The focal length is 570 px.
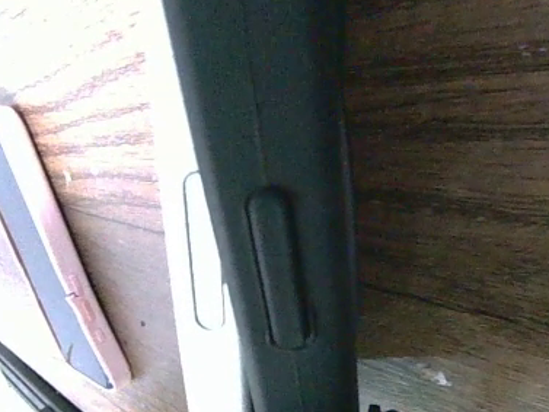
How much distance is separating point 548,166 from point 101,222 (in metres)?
0.200

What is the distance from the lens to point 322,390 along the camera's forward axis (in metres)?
0.061

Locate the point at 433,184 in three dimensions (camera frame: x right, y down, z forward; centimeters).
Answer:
(2.9, -0.4, 10.3)

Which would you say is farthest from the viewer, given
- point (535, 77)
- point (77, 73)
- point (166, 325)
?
point (166, 325)

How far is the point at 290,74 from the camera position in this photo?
1.79 inches

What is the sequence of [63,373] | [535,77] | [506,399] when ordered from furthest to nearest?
[63,373] → [506,399] → [535,77]

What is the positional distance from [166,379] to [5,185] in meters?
0.123

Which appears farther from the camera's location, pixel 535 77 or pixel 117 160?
pixel 117 160

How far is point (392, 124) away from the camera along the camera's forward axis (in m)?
0.106

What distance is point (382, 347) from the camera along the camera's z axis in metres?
0.133

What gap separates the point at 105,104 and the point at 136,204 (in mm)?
36

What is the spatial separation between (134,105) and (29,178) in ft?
0.363

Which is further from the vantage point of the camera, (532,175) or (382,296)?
(382,296)

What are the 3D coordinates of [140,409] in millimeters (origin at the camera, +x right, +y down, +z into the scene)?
(-74, 113, 318)

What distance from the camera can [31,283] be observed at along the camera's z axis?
0.333 m

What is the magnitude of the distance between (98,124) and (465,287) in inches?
5.95

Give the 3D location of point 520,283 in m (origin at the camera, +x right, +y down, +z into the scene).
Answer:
(0.044, 0.014, 0.096)

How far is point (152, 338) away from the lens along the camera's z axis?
0.844ft

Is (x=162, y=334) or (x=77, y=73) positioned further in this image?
(x=162, y=334)

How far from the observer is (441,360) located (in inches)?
4.67

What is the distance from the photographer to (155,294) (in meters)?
0.233

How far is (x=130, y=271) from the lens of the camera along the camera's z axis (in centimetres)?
24.5

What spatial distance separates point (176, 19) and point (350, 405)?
0.044 m
